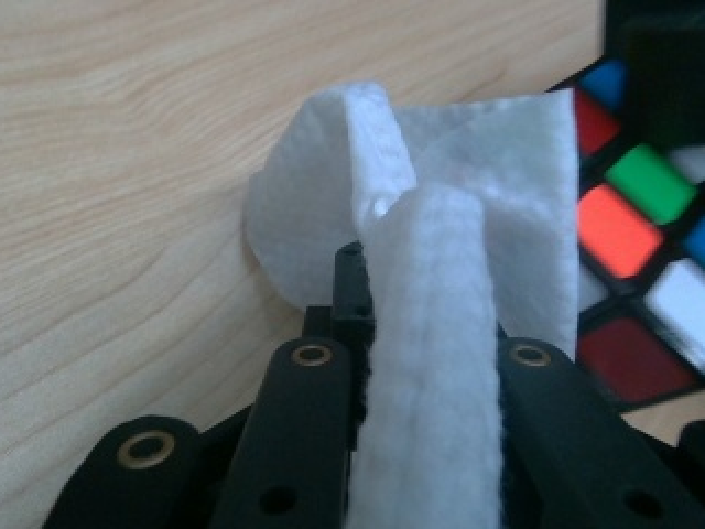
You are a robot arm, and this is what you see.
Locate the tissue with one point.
(x=454, y=142)
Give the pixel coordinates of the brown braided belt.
not found
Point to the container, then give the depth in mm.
not visible
